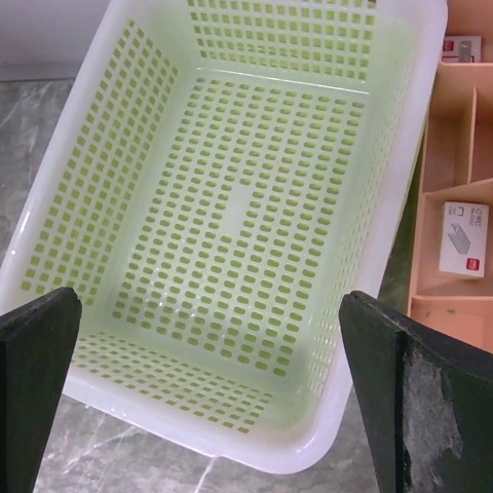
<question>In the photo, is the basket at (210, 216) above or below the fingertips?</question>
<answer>above</answer>
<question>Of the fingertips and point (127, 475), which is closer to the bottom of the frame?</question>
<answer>point (127, 475)</answer>
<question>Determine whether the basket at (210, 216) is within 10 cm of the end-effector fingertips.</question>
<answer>no</answer>
